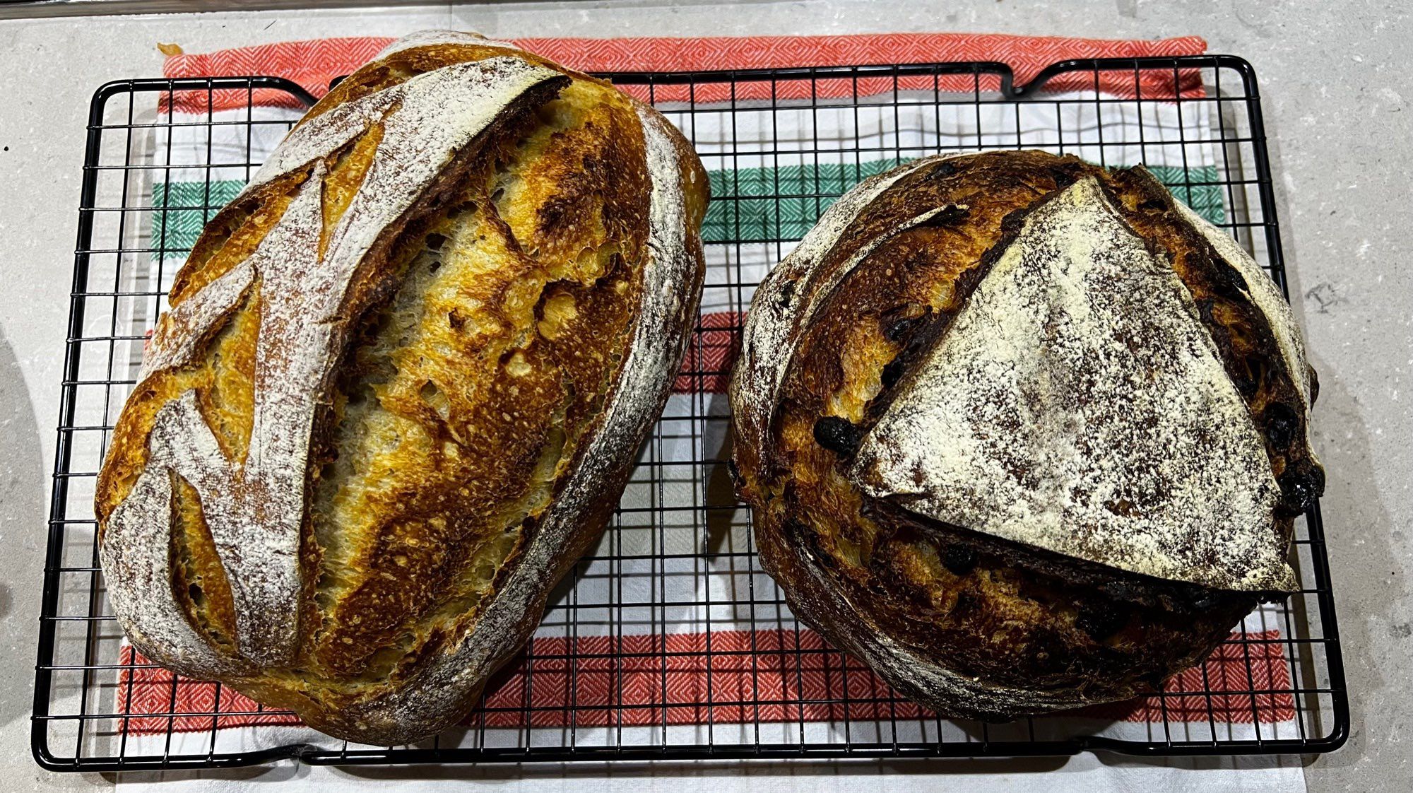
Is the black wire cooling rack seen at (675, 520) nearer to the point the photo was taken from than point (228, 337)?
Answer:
Nope.
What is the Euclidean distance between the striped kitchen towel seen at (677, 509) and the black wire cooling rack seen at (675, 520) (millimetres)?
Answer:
Approximately 5 mm.
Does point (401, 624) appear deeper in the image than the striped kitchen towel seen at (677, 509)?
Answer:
Nope.
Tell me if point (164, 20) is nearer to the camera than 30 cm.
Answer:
Nope.
